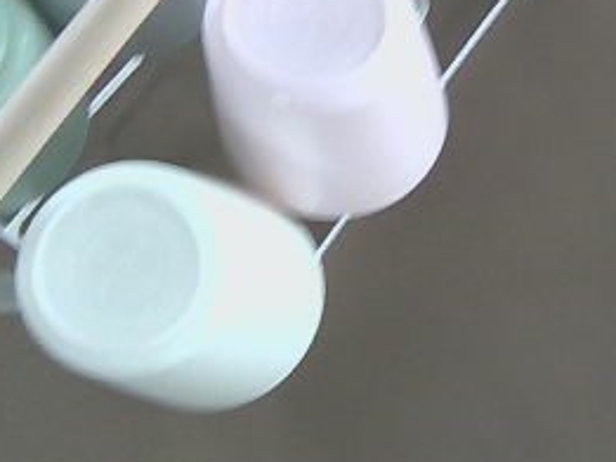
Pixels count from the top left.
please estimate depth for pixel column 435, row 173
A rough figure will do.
It's roughly 45 centimeters from the lens.

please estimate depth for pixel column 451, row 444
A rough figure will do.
It's roughly 45 centimeters from the lens.

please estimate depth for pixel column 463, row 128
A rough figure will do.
It's roughly 45 centimeters from the lens.

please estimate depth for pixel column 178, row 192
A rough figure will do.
It's roughly 29 centimeters from the lens.

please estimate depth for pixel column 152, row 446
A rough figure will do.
It's roughly 46 centimeters from the lens.

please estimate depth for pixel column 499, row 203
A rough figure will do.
It's roughly 45 centimeters from the lens.

